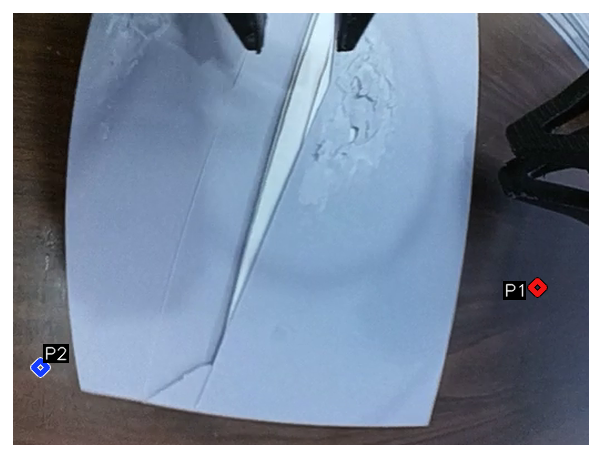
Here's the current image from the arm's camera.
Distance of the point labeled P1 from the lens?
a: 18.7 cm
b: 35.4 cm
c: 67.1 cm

a

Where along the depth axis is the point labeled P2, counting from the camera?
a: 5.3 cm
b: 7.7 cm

b

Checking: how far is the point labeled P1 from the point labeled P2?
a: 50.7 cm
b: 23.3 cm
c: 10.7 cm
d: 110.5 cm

b

